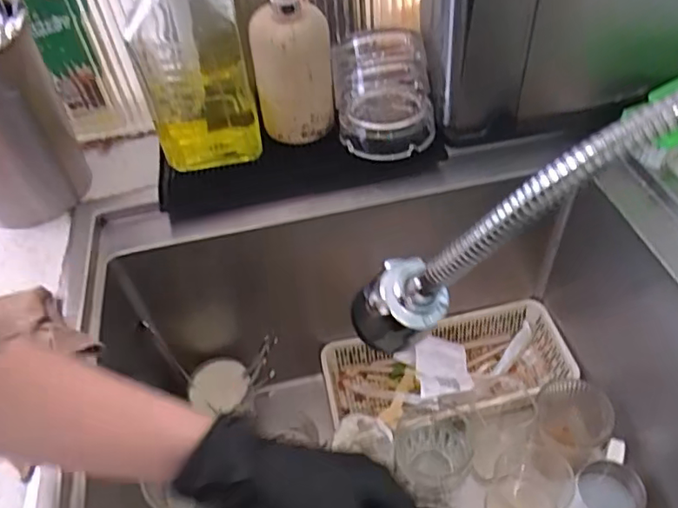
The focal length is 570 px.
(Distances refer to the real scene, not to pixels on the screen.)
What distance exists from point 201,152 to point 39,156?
0.149 m

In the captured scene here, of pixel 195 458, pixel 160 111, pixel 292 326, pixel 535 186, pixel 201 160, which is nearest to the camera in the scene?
pixel 535 186

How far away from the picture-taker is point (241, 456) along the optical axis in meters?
0.301

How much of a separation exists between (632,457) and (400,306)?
1.417 ft

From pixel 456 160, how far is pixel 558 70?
13.1 cm

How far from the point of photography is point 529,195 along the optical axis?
258 mm

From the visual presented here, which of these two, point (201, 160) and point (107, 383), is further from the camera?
point (201, 160)

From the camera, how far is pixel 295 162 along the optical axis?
0.614 meters

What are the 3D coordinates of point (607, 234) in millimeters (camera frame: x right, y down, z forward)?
(346, -25, 720)

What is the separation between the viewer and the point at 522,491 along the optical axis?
2.143 feet

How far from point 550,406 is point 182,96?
53.1 centimetres

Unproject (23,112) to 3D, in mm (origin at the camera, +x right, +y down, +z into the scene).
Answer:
(-279, -126, 512)

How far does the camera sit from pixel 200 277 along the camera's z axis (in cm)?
61.6

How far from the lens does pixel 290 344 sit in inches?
28.38

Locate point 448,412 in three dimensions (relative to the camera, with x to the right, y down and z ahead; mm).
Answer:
(127, 184, 656)

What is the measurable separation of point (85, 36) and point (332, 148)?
282 millimetres

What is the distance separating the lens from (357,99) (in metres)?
0.604

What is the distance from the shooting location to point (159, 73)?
0.521 meters

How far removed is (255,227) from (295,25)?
7.86 inches

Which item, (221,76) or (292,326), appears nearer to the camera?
(221,76)

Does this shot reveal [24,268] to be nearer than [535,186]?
No

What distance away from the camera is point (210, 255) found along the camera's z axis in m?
0.591

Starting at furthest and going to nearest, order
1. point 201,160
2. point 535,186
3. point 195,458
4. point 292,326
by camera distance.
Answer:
point 292,326, point 201,160, point 195,458, point 535,186
